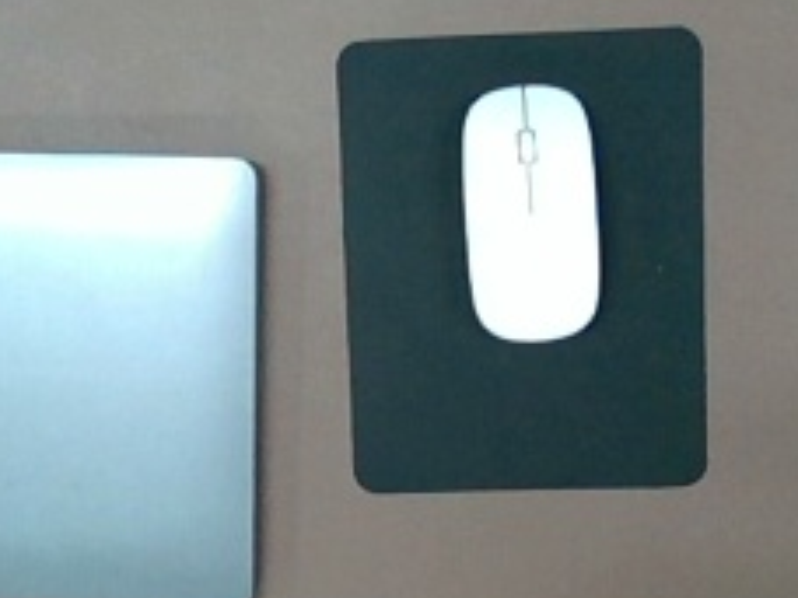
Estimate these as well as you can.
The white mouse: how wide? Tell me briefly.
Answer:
The estimated width of the white mouse is 57 mm.
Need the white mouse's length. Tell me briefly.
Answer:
Physically, the white mouse is about 113 mm in length.
